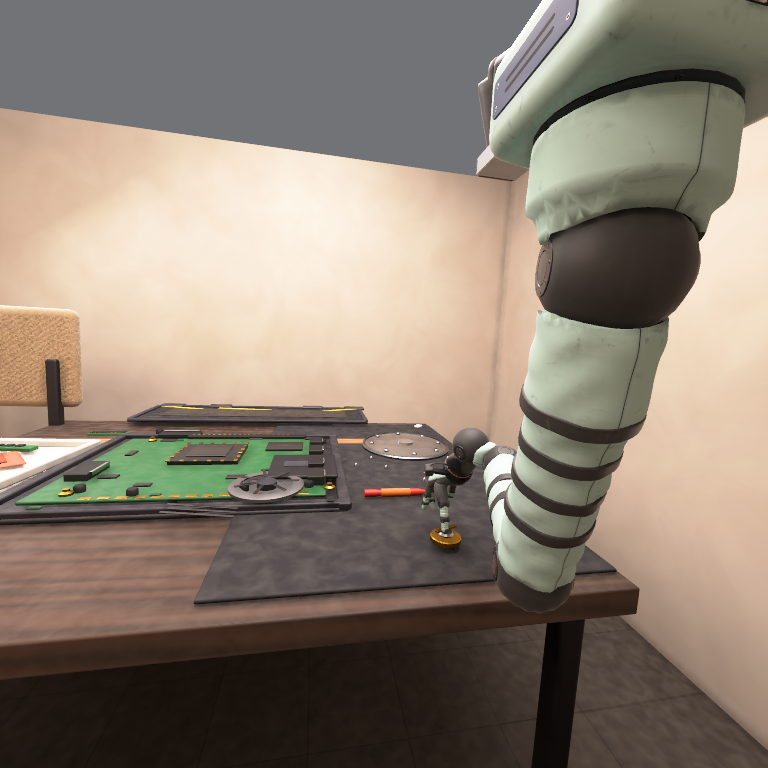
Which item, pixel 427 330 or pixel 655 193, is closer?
pixel 655 193

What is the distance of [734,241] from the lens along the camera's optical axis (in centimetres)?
126.8

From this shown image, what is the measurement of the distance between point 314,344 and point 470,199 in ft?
5.174

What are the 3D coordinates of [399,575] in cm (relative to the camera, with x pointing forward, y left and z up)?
(74.0, -3.1, -38.7)

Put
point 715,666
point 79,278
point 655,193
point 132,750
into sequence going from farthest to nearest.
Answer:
1. point 79,278
2. point 715,666
3. point 132,750
4. point 655,193

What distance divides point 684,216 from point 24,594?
1.060 m

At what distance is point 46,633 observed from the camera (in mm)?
570

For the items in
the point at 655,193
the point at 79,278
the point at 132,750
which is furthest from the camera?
the point at 79,278

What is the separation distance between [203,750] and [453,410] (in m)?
2.288

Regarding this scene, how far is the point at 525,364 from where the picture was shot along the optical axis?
2.505 m

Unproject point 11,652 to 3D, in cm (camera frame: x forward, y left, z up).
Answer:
(55.0, 55.8, -40.2)

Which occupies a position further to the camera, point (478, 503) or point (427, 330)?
point (427, 330)

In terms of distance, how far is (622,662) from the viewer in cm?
143.5

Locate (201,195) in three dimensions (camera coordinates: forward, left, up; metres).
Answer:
(2.395, 1.192, 1.231)

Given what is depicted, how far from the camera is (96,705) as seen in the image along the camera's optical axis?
117.0cm

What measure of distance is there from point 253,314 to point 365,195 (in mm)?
1147

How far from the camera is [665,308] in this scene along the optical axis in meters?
0.271

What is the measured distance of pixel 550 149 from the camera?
279 mm

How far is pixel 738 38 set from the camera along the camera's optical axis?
0.691 ft

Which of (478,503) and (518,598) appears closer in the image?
(518,598)

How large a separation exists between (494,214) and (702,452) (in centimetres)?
211.3

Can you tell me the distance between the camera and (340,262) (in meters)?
2.604

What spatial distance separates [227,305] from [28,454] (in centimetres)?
144.7
